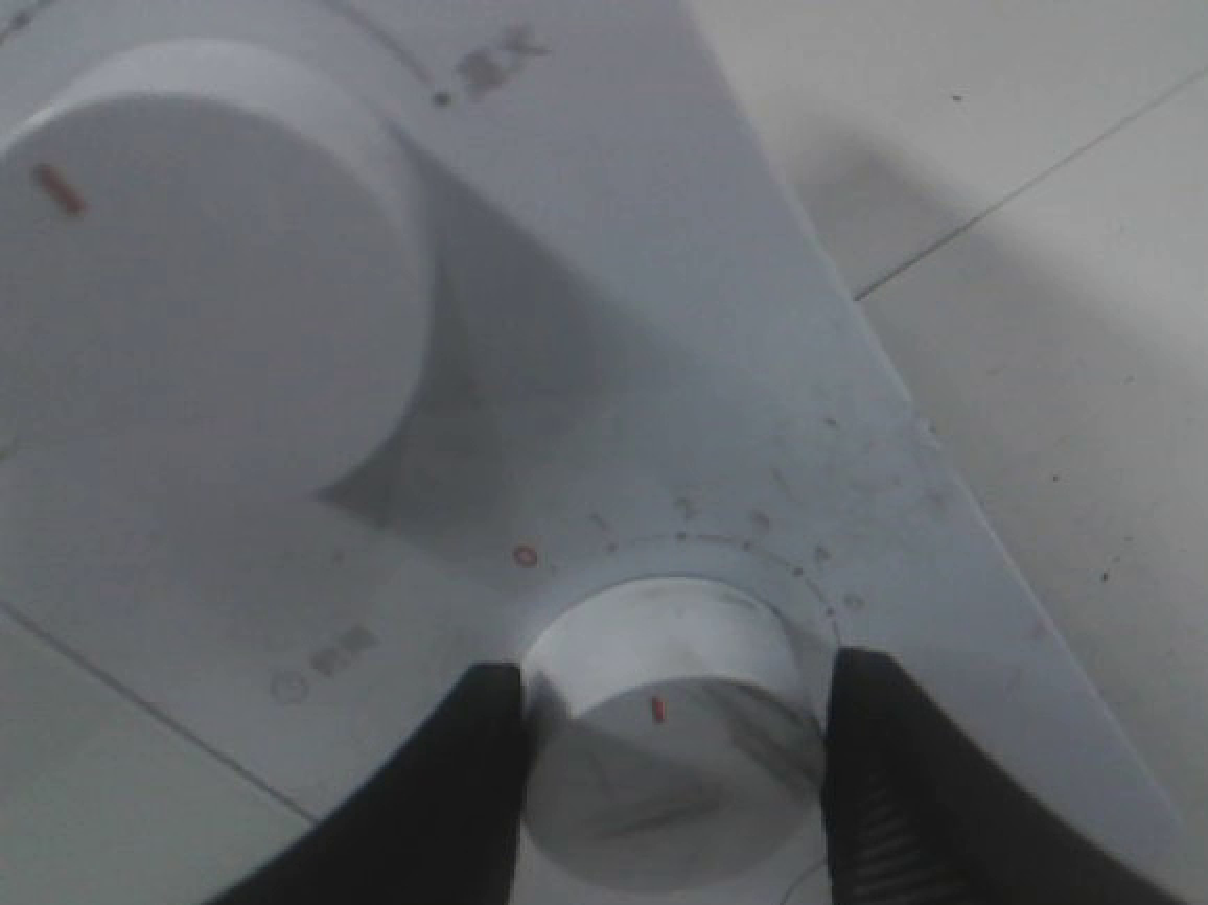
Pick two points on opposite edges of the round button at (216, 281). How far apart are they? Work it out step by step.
Actual size ≈ 3.7 cm
Endpoints: (216, 42), (216, 483)
Apparent size = 483 − 42 = 441 px
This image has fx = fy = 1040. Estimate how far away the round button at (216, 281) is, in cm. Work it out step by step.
Depth = focal length × actual size ÷ apparent size = 1040 × 3.7 ÷ 441 = 8.7 cm
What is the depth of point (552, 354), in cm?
11.0
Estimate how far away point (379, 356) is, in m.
0.090
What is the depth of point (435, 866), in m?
0.080
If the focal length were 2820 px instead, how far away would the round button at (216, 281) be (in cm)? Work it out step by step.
Depth = focal length × actual size ÷ apparent size = 2820 × 3.7 ÷ 441 = 23.7 cm
